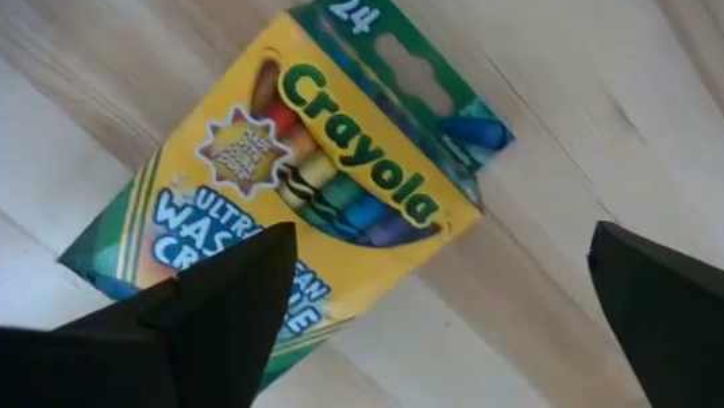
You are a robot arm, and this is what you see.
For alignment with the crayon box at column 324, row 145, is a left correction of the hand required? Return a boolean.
True

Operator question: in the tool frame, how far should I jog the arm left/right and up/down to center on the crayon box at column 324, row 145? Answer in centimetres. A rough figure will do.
3 cm left and 2 cm up.

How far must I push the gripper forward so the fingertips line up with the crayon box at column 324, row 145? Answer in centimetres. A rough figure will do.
1 cm.

